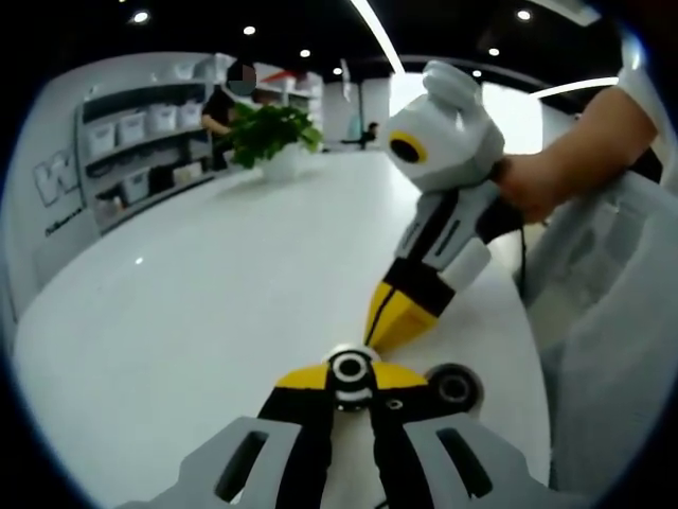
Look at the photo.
the wheel located at (350, 369) camera range (mm): 121
closer to camera (the surface at (252, 140) vs the surface at (201, 225)): surface at (201, 225)
the surface at (252, 140) to the wheel located at (350, 369) straight line (mm): 709
distance from the surface at (493, 389) to the surface at (319, 113) (mm): 4799
the surface at (319, 113) depth estimate (mm): 3795
